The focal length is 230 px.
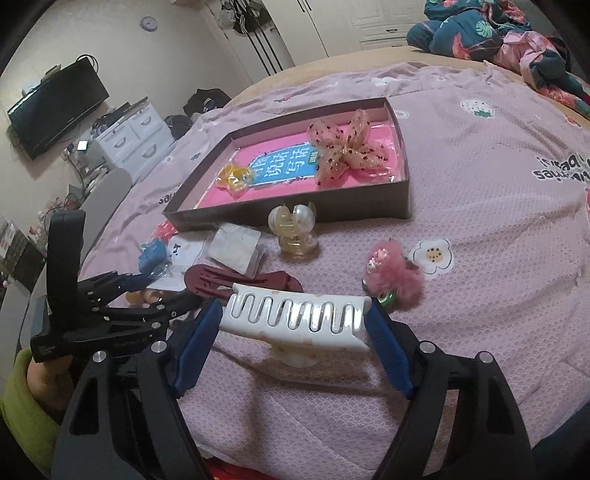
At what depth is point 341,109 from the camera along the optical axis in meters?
0.315

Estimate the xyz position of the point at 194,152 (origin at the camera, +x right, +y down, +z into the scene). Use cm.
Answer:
(-25.5, -23.2, 51.4)

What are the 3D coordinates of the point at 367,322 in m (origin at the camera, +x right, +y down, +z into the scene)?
(0.035, 0.037, 0.097)

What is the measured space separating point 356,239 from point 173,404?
16.8cm

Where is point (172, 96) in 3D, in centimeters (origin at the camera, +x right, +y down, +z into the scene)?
(-122.1, -147.5, 170.4)

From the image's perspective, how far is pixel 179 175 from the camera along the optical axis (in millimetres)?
439

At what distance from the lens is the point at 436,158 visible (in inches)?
7.91

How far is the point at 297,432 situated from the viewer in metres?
0.106

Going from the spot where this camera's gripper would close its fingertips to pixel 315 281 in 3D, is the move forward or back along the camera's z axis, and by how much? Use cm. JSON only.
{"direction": "forward", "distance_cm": 4.1}

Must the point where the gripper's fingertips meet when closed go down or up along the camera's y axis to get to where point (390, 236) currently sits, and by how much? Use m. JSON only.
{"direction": "up", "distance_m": 0.042}

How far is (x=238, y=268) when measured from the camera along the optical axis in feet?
0.636

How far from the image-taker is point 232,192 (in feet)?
0.992

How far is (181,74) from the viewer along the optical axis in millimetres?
1742

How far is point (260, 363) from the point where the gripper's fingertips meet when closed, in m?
0.054

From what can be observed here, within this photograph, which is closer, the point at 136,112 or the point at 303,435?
the point at 303,435

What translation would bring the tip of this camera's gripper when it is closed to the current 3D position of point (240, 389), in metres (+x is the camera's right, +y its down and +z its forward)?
(-0.039, 0.069, 0.006)

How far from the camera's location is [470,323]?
99 millimetres

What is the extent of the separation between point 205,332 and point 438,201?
0.656 feet

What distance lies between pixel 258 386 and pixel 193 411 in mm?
67

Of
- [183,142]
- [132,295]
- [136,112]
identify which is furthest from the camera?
[136,112]

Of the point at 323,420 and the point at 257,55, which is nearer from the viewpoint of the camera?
the point at 323,420

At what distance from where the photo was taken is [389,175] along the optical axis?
0.705 ft

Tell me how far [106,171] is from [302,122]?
1.373 meters

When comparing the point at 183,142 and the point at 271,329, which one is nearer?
the point at 271,329

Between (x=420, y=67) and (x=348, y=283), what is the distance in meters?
0.654

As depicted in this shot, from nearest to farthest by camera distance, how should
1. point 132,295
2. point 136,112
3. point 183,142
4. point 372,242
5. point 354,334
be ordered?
point 354,334 → point 372,242 → point 132,295 → point 183,142 → point 136,112

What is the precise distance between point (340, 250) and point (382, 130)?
0.697 ft
